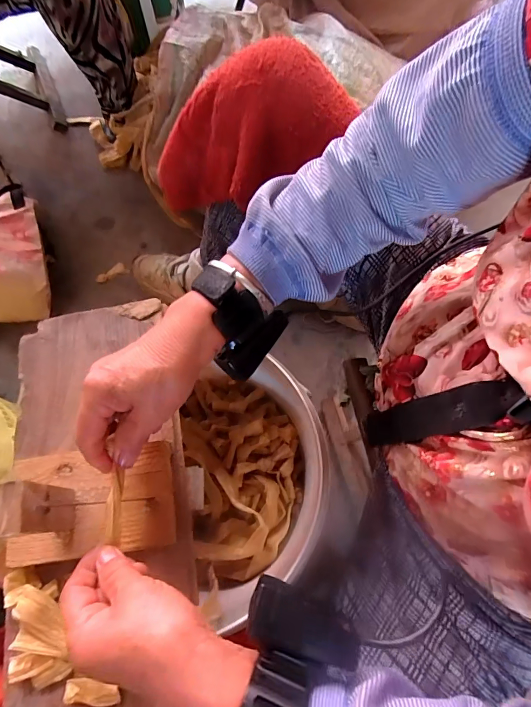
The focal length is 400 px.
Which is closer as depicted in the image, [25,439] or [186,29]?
[25,439]

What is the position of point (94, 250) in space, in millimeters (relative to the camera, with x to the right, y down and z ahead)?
(-372, -225, 868)

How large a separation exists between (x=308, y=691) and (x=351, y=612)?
146 mm

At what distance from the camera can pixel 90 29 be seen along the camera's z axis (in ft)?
2.424

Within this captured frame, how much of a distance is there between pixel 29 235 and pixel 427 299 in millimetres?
777

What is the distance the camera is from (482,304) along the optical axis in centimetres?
25.5

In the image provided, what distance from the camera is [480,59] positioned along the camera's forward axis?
20.6cm

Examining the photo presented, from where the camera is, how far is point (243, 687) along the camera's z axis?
231mm

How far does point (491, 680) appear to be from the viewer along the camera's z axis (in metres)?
0.328

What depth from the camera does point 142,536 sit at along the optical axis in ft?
1.124

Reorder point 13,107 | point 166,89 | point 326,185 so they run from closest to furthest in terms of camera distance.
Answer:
point 326,185
point 166,89
point 13,107

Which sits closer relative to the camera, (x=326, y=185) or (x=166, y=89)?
(x=326, y=185)

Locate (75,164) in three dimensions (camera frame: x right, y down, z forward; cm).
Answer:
(-45.4, -45.3, 95.0)

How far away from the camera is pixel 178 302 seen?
1.028 ft

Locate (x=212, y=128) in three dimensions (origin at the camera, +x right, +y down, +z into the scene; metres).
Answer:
(-0.057, -0.240, 0.425)

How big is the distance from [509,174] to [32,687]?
19.89 inches

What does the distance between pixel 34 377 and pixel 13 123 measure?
1037 millimetres

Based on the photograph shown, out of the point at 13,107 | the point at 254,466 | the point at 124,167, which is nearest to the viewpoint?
the point at 254,466

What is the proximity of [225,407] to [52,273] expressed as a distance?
0.587m

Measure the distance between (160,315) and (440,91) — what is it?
324 mm

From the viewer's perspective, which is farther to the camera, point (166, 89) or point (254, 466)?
point (166, 89)

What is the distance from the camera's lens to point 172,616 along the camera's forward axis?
248mm

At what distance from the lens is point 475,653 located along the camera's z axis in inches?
13.04
